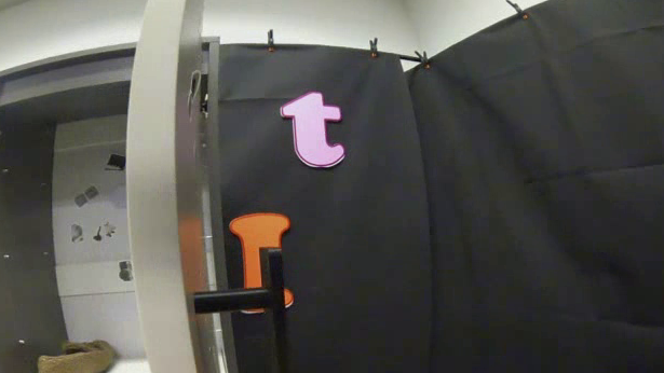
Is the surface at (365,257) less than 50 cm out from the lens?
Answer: No.
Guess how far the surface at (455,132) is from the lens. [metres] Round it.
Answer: 1.10 m, roughly.
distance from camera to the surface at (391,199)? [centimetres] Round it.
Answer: About 108 cm from the camera.
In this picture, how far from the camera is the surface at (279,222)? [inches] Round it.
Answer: I'd estimate 38 in.
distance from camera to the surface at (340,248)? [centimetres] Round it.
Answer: Its depth is about 100 cm.
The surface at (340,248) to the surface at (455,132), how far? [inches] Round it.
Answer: About 22 in apart.
